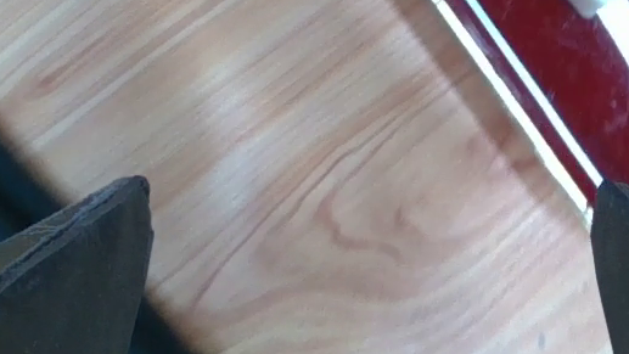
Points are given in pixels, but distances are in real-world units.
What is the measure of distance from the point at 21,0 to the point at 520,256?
0.138 meters

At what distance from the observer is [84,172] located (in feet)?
0.654

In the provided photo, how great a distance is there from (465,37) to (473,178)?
0.036 meters

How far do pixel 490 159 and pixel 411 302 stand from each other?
0.042 m

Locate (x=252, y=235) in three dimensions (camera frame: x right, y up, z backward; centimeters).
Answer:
(-1.5, -1.4, -20.3)

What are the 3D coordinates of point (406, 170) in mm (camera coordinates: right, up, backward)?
(23, 2, -197)

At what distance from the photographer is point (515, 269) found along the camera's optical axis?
204 mm

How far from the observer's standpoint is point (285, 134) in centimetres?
19.6

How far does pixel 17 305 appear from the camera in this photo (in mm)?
97

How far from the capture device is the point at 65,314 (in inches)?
4.39

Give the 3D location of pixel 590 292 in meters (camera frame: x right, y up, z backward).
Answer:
(0.073, -0.030, -0.205)

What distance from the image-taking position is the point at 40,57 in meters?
0.192

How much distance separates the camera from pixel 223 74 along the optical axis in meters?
0.192

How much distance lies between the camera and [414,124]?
0.638ft

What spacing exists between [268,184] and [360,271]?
0.033 metres

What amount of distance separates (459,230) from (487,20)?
0.054 m

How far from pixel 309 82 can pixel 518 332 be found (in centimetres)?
8.6

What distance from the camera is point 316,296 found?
207 mm
